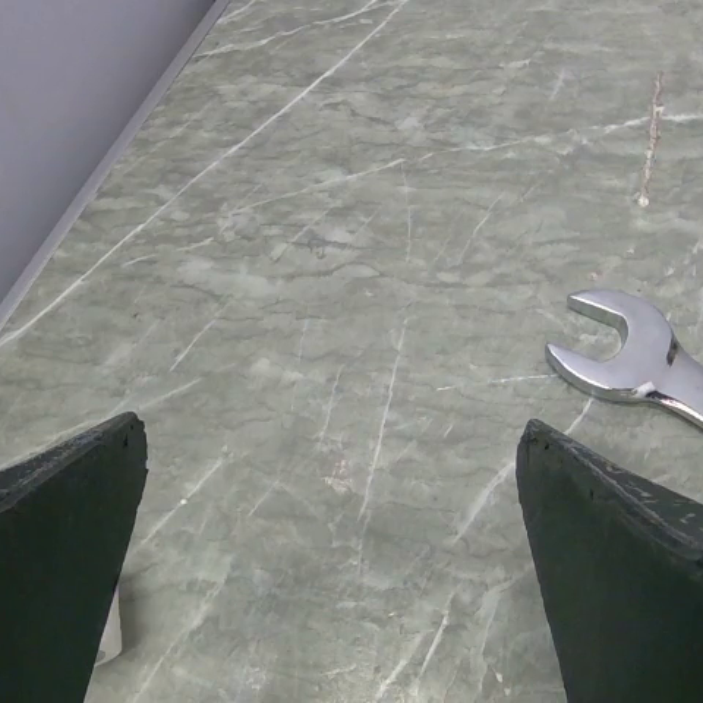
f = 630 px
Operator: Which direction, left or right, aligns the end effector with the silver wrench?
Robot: Right for the silver wrench.
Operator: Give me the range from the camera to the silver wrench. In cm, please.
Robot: Approximately 24 cm.
